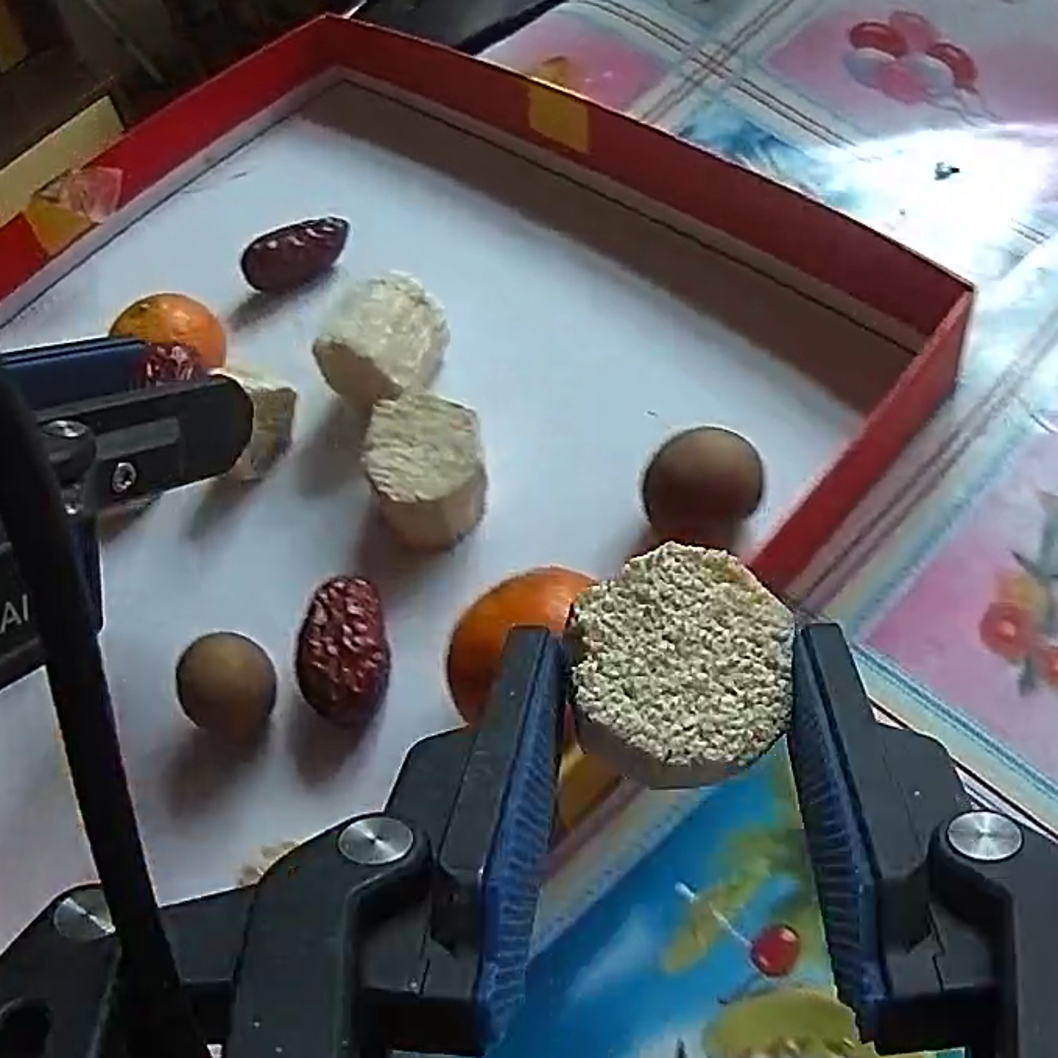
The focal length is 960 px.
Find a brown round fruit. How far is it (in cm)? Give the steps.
Pixel: (706, 472)
Endpoints: (641, 486), (764, 486)
Size in pixels = 764 − 641 = 123 px
True size ≈ 2.5 cm
Depth = focal length × true size ÷ size in pixels = 960 × 2.5 ÷ 123 = 19.5 cm
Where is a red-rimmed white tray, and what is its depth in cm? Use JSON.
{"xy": [628, 289], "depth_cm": 25.2}
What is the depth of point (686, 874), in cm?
16.0
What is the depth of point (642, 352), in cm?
23.7
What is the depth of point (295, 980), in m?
0.06
